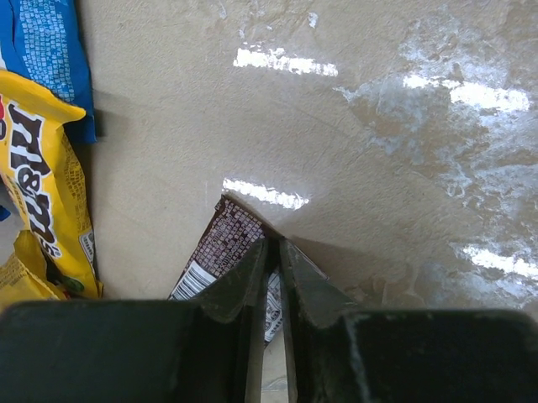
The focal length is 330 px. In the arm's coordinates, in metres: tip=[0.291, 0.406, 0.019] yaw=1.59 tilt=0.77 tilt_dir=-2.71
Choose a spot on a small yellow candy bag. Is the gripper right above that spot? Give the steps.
Small yellow candy bag: pixel (42, 174)
Going straight down, the gripper lands at: (273, 245)
Error right in the picture ≈ -0.111 m
Error up in the picture ≈ 0.031 m
Picture right, in the arm's axes = (cos(yaw), sin(yaw)) = (cos(1.59), sin(1.59)) = (-0.019, 1.000)
Picture up, in the arm's axes = (-sin(yaw), cos(yaw)) = (-1.000, -0.019)
Move = error right × picture right + error up × picture up = -0.111 × (-0.019, 1.000) + 0.031 × (-1.000, -0.019) = (-0.029, -0.112) m
Target = tip + move = (0.291, 0.406) + (-0.029, -0.112) = (0.262, 0.294) m
Distance to move = √((-0.029)² + (-0.112)²) = 0.116 m
Lined up (within 0.02 m)? 0.116 ≥ 0.02, so no
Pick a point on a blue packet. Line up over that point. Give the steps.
Blue packet: pixel (42, 49)
Going straight down, the gripper lands at: (273, 245)
Error right in the picture ≈ -0.108 m
Error up in the picture ≈ 0.089 m
Picture right, in the arm's axes = (cos(yaw), sin(yaw)) = (cos(1.59), sin(1.59)) = (-0.019, 1.000)
Picture up, in the arm's axes = (-sin(yaw), cos(yaw)) = (-1.000, -0.019)
Move = error right × picture right + error up × picture up = -0.108 × (-0.019, 1.000) + 0.089 × (-1.000, -0.019) = (-0.087, -0.110) m
Target = tip + move = (0.291, 0.406) + (-0.087, -0.110) = (0.204, 0.296) m
Distance to move = √((-0.087)² + (-0.110)²) = 0.140 m
Lined up to begin with (within 0.02 m)? 0.140 ≥ 0.02, so no
